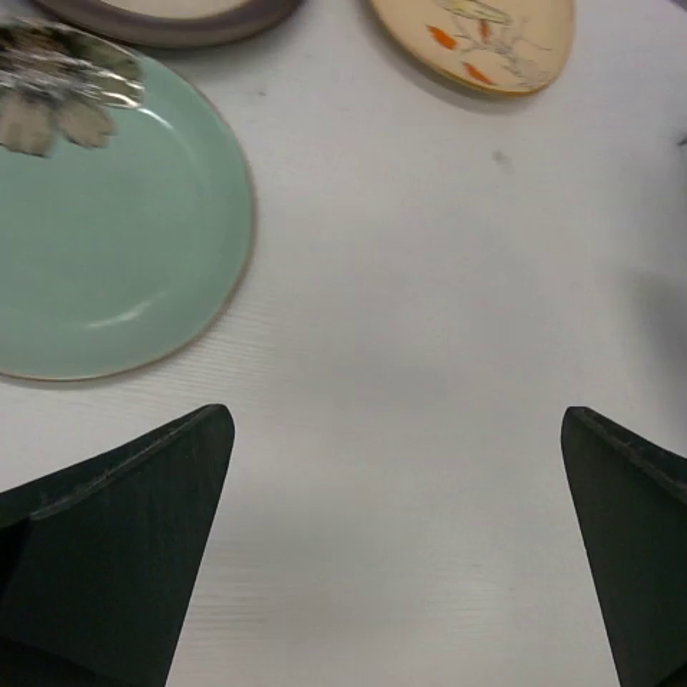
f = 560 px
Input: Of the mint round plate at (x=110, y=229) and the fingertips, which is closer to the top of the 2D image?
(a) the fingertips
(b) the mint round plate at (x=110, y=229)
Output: b
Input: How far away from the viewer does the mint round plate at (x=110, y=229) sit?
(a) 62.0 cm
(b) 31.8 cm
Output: b
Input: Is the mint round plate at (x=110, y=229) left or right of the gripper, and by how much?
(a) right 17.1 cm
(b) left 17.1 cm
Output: b
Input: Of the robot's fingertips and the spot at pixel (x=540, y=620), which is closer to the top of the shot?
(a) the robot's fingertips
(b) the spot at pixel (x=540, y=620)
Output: a
